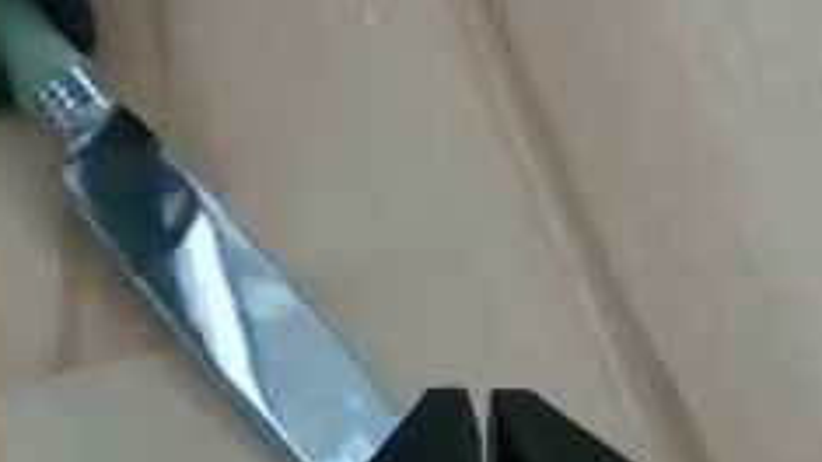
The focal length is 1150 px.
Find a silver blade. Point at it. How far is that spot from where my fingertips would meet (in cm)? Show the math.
Where the fingertips would meet: at (500, 453), depth ~ 10.9 cm
Silver blade: at (215, 285), depth ~ 18.3 cm
Ahead = object depth - fingertip depth = 18.3 - 10.9 = 7.4 cm
Right of the fingertips ~ -3.8 cm
Down from the fingertips ~ -1.4 cm
Distance = sqrt(ahead**2 + right**2 + down**2) = sqrt(7.4**2 + (-3.8)**2 + (-1.4)**2) = 8.4 cm
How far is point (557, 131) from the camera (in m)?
0.198
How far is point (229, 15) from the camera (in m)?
0.209
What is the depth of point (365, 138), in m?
0.198
